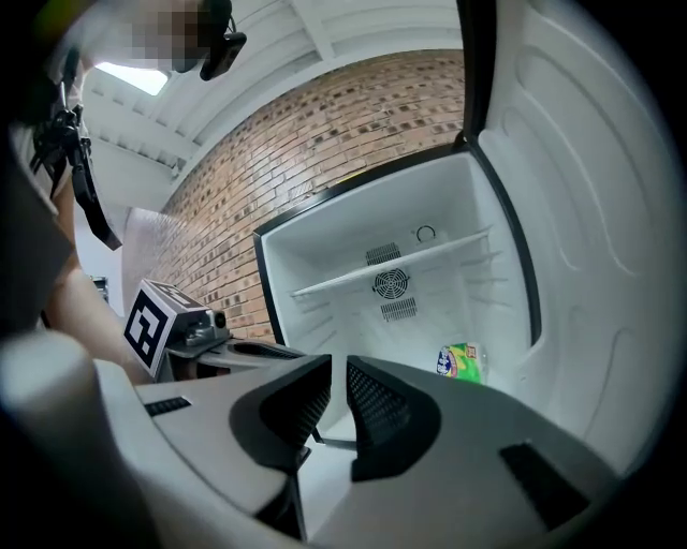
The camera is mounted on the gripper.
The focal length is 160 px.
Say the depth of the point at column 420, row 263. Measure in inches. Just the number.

14.3

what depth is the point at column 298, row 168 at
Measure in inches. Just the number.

25.0

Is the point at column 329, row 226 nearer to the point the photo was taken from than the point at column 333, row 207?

No

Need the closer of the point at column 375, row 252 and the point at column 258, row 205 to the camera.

point at column 375, row 252

